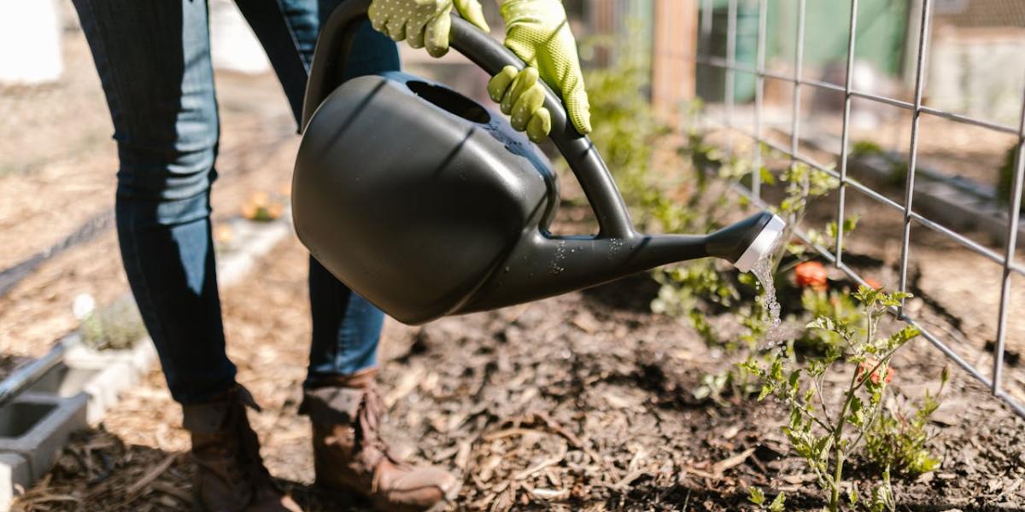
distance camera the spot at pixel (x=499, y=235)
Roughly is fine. 1.4m
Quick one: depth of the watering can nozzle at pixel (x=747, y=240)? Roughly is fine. 1.4m
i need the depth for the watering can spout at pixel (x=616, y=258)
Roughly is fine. 1.5m
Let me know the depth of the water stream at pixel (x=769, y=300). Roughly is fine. 1.5m
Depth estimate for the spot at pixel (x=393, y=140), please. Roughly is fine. 1.4m
